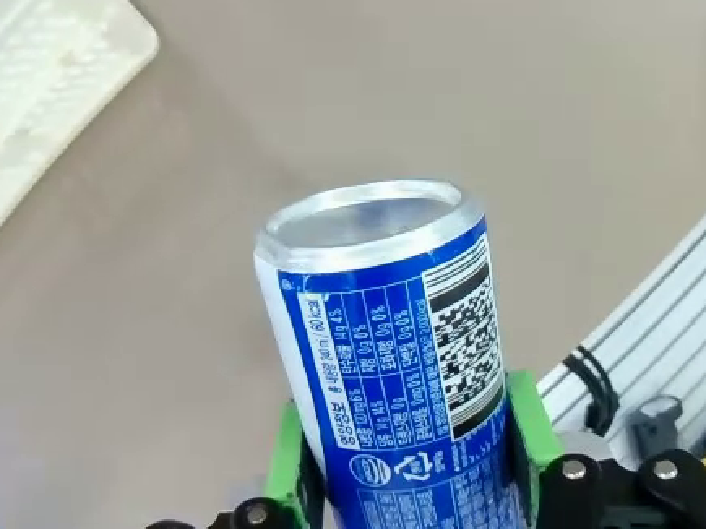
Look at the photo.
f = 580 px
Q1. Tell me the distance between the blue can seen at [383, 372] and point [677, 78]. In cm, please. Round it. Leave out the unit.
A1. 40

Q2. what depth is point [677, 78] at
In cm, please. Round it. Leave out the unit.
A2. 38

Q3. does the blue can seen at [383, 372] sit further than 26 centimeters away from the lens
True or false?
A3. false

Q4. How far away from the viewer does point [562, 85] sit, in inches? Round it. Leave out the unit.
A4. 15

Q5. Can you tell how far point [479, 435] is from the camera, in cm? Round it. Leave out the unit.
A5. 11

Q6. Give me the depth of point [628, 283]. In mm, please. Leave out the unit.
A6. 397

